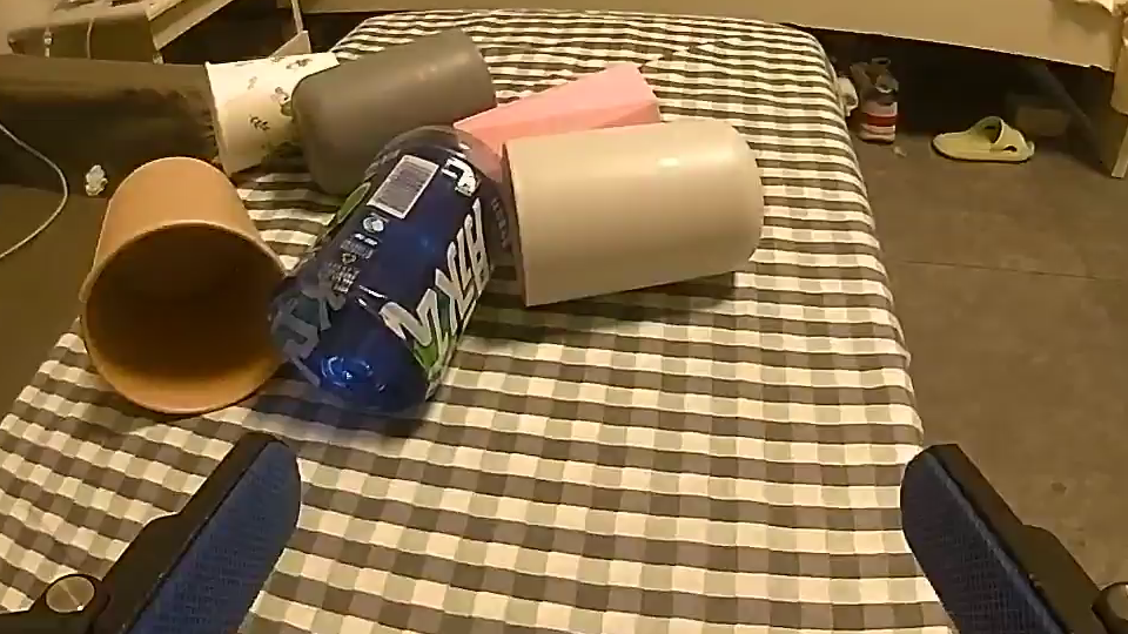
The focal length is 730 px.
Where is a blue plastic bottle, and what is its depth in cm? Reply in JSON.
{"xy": [371, 311], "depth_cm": 23.3}
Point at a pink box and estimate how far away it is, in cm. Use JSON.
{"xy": [606, 99], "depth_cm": 34.1}
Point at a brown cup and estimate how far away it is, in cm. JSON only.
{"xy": [182, 278], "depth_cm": 30.4}
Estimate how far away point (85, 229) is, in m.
0.70
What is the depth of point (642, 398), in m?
0.27
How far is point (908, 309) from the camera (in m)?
1.04
